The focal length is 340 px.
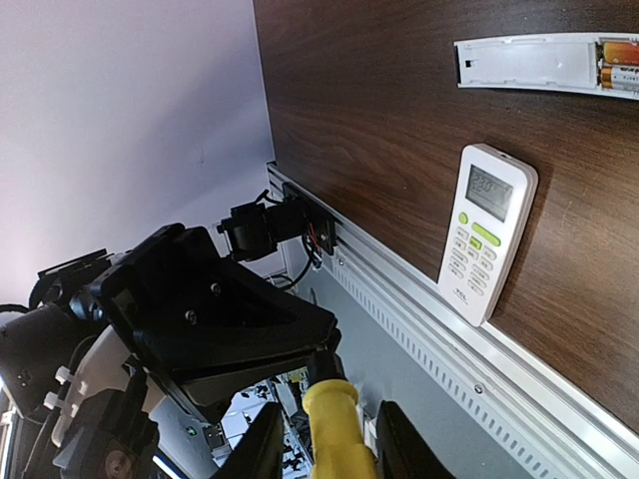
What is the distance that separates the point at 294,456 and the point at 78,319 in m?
3.65

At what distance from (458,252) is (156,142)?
590 mm

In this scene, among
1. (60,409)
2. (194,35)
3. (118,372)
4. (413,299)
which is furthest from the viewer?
(194,35)

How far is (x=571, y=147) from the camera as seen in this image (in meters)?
0.15

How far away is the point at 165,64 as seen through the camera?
539 millimetres

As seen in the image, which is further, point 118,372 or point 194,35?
point 194,35

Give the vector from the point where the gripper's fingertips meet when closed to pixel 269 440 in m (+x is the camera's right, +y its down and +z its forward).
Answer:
(-0.015, -0.006, -0.021)

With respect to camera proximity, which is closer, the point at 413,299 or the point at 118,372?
the point at 118,372

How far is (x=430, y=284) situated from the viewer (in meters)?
0.32

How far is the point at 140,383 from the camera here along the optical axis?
135 millimetres

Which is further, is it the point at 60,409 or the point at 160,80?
the point at 160,80

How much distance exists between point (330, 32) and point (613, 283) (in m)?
0.36

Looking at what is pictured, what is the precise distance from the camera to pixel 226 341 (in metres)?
0.13

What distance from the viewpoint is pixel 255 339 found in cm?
12.9

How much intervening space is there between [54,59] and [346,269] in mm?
672

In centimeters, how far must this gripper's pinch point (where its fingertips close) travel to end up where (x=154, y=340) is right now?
8.3

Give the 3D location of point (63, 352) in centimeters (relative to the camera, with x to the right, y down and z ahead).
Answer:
(-15.4, 6.8, 15.0)

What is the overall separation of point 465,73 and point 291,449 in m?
3.67

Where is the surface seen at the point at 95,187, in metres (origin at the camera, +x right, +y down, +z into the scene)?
(-0.463, -0.101, 0.573)

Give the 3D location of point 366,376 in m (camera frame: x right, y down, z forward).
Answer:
(0.076, 0.248, 0.565)

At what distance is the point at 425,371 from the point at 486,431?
0.356ft

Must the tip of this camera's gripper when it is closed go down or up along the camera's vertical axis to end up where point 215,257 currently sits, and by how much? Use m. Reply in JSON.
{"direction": "up", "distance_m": 0.043}

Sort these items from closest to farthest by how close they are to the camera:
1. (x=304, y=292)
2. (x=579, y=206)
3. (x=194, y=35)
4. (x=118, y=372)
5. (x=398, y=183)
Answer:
(x=118, y=372), (x=579, y=206), (x=398, y=183), (x=194, y=35), (x=304, y=292)

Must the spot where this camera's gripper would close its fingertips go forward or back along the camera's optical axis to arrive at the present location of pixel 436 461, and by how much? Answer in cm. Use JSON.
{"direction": "back", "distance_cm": 3.4}

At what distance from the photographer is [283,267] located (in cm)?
86.4

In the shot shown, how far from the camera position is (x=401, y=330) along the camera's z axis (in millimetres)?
394

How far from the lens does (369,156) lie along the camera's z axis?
352mm
